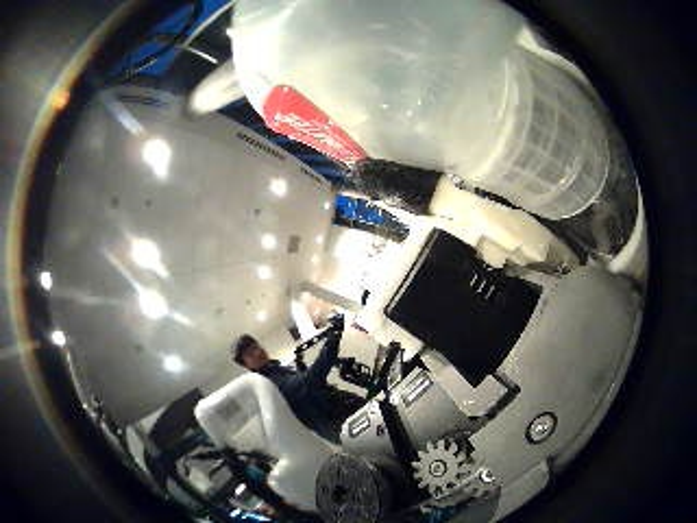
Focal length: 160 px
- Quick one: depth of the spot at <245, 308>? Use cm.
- Approximately 369.1 cm.
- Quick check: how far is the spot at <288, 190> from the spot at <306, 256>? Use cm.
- Approximately 231.7 cm.
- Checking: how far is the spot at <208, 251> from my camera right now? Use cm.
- Approximately 257.2 cm.
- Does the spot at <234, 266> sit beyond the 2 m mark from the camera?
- Yep.
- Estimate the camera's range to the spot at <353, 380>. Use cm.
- Approximately 92.7 cm.
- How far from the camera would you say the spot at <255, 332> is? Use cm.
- Approximately 414.5 cm.
